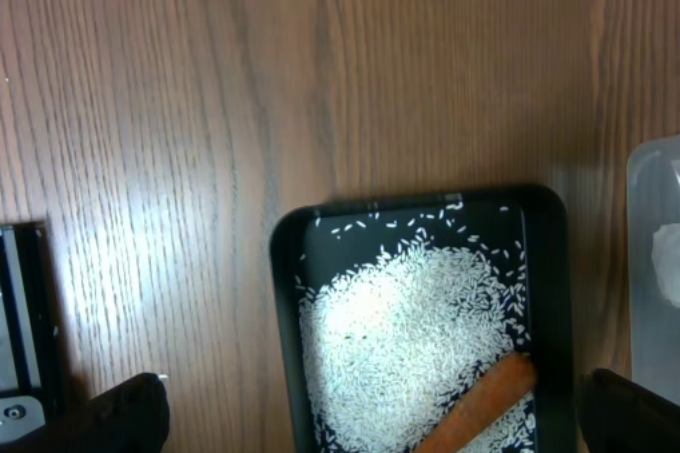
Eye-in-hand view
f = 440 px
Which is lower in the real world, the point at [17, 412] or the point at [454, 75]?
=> The point at [454, 75].
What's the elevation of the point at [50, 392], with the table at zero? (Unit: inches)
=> 0.8 inches.
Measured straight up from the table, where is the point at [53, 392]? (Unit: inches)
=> 0.7 inches.
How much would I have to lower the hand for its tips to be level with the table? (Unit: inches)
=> 8.3 inches.
